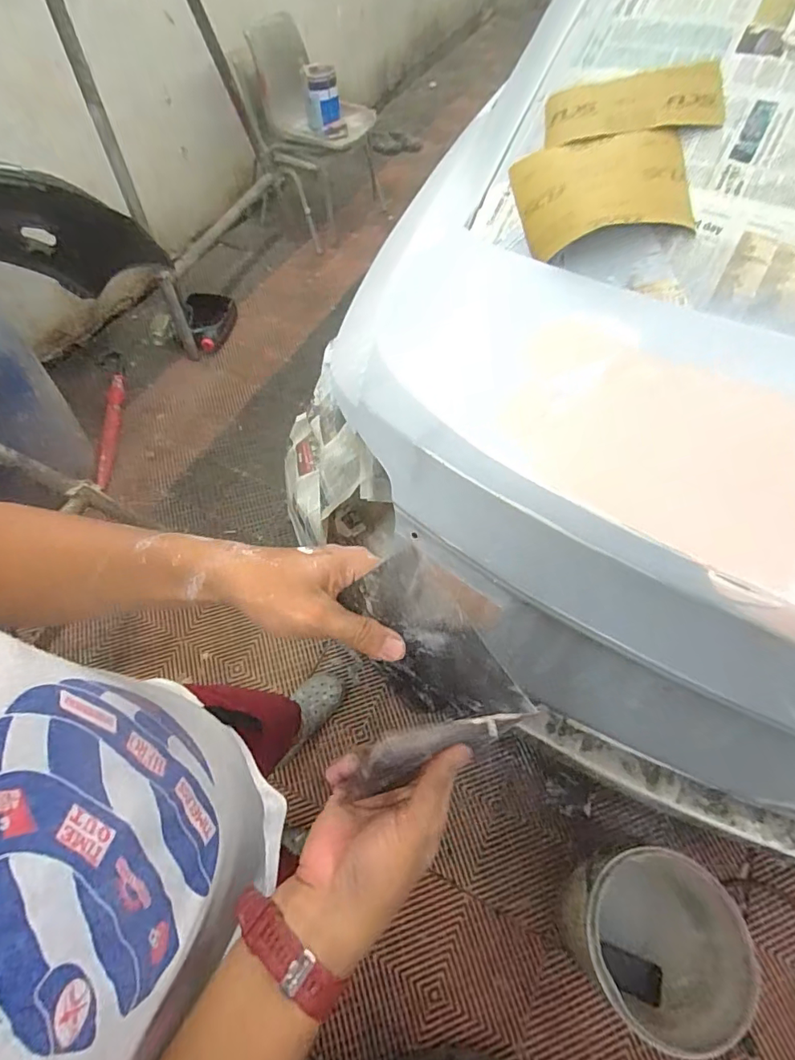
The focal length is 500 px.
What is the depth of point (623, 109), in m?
0.682
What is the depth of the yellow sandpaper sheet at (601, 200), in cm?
66.8
